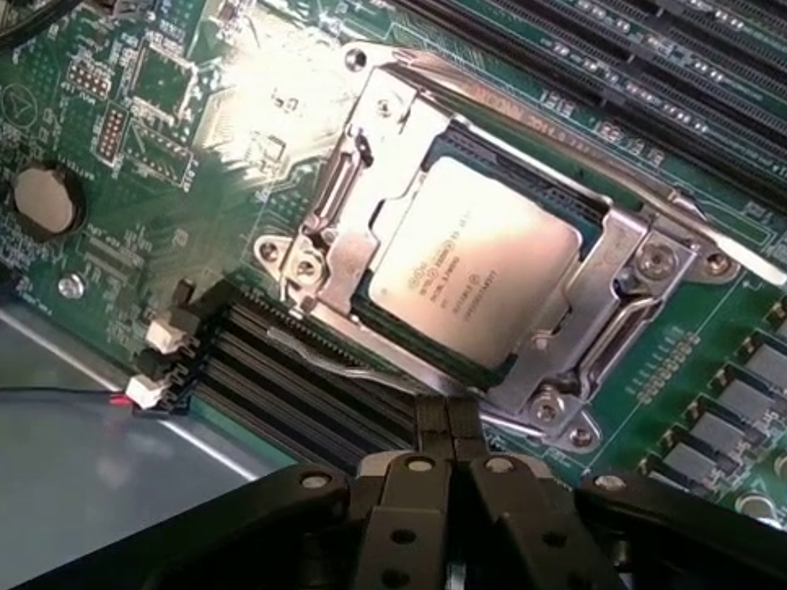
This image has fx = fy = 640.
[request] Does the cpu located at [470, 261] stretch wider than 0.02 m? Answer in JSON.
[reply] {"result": true}
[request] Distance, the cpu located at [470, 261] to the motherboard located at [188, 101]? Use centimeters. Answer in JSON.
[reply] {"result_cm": 8.3}
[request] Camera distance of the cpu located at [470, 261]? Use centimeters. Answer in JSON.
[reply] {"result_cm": 14.8}
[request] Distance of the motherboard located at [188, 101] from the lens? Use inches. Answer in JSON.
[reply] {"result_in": 6.5}
